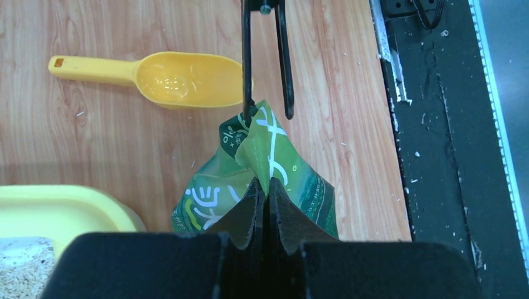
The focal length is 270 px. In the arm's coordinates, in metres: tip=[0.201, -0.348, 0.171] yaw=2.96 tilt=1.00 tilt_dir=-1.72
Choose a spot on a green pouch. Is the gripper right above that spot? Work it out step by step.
Green pouch: pixel (256, 152)
Where the gripper would land: (271, 182)
Offset right in the picture: about -0.005 m
Offset up in the picture: about 0.015 m
Picture right, in the arm's axes = (cos(yaw), sin(yaw)) = (cos(2.96), sin(2.96)) = (-0.984, 0.181)
Picture up, in the arm's axes = (-sin(yaw), cos(yaw)) = (-0.181, -0.984)
Move = offset right * picture right + offset up * picture up = -0.005 * (-0.984, 0.181) + 0.015 * (-0.181, -0.984) = (0.002, -0.016) m
New position = tip + move = (0.201, -0.348) + (0.002, -0.016) = (0.203, -0.364) m
Length of the move = sqrt(0.002^2 + (-0.016)^2) = 0.016 m
Lined up (within 0.02 m)? 0.016 < 0.02, so yes
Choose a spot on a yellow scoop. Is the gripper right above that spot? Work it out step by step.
Yellow scoop: pixel (181, 79)
Where the gripper would land: (271, 182)
Offset right in the picture: about -0.101 m
Offset up in the picture: about 0.111 m
Picture right, in the arm's axes = (cos(yaw), sin(yaw)) = (cos(2.96), sin(2.96)) = (-0.984, 0.181)
Picture up, in the arm's axes = (-sin(yaw), cos(yaw)) = (-0.181, -0.984)
Move = offset right * picture right + offset up * picture up = -0.101 * (-0.984, 0.181) + 0.111 * (-0.181, -0.984) = (0.079, -0.128) m
New position = tip + move = (0.201, -0.348) + (0.079, -0.128) = (0.280, -0.476) m
Length of the move = sqrt(0.079^2 + (-0.128)^2) = 0.150 m
Lined up (within 0.02 m)? 0.150 >= 0.02, so no
